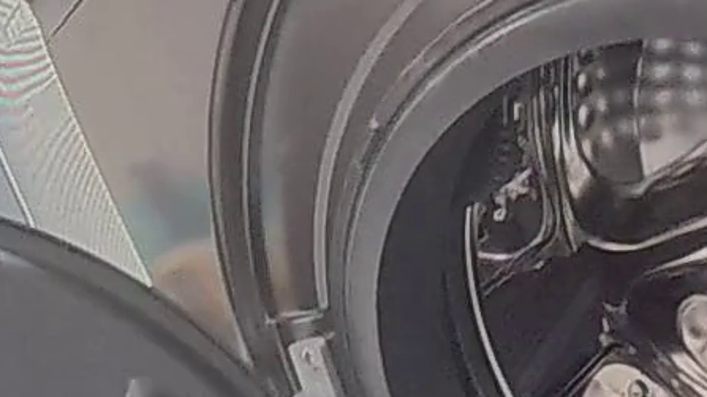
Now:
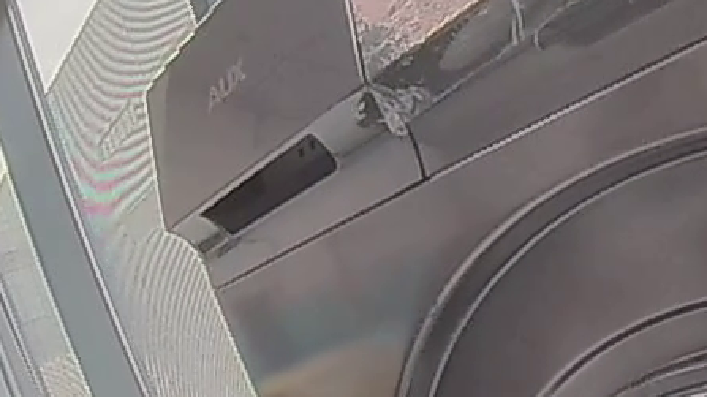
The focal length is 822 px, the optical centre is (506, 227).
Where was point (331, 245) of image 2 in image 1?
out of view
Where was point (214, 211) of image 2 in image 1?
out of view
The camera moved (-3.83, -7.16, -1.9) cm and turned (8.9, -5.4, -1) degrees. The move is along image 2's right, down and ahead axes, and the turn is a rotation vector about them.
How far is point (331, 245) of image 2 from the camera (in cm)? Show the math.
In image 1: out of view, so can't triangulate
Depth by eye: about 34.8 cm
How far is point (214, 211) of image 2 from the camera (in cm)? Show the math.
In image 1: out of view, so can't triangulate
Depth by eye: about 40.4 cm
